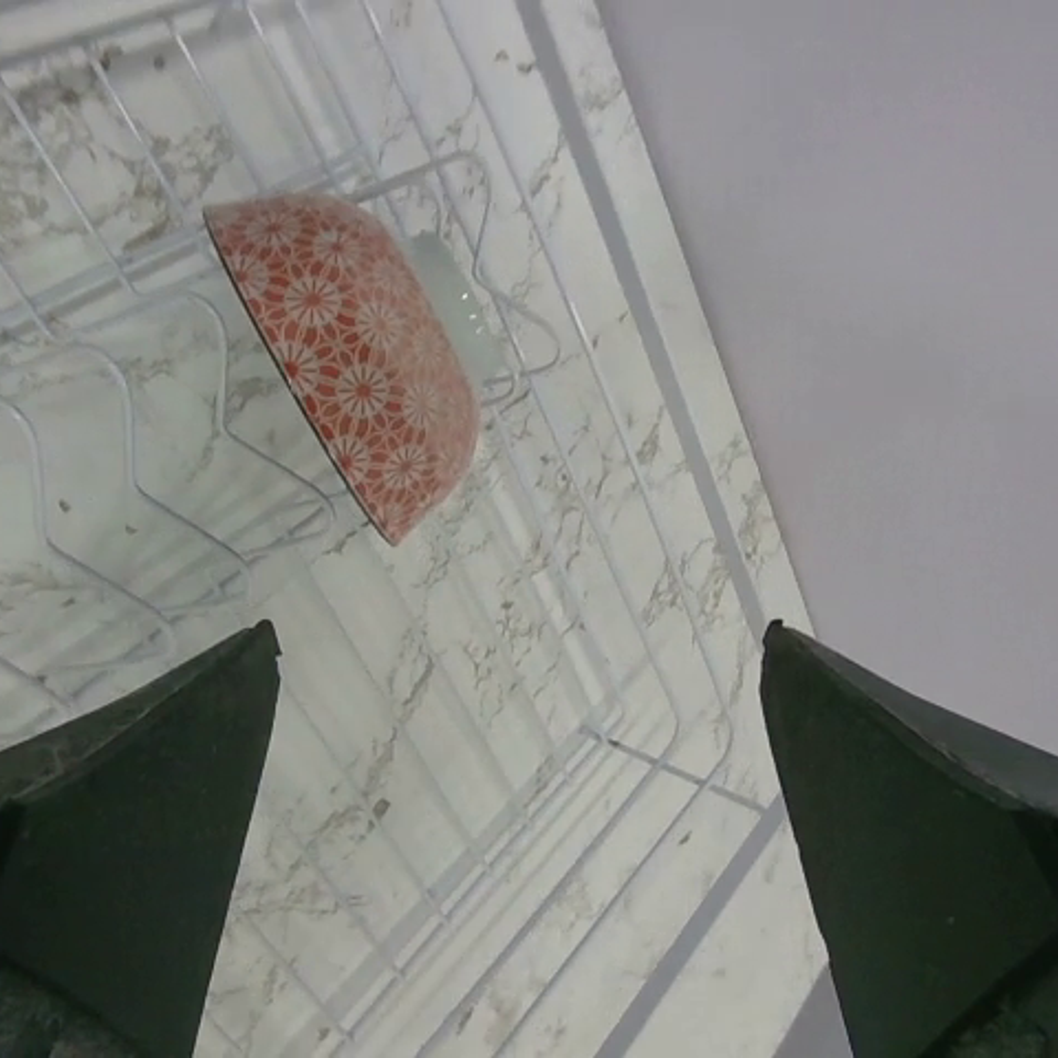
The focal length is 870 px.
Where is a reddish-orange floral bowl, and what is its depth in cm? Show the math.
Location: (327, 287)
Endpoints: (280, 197), (440, 499)
Span in pixels = sqrt((440 - 280)^2 + (499 - 197)^2) = 342 px
Physical span ≈ 9.5 cm
Distance from the camera = focal length * physical span / span in pixels = 870 * 9.5 / 342 = 24.2 cm
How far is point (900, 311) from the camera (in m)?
0.430
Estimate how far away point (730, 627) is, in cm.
54.4
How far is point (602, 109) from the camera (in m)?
0.441
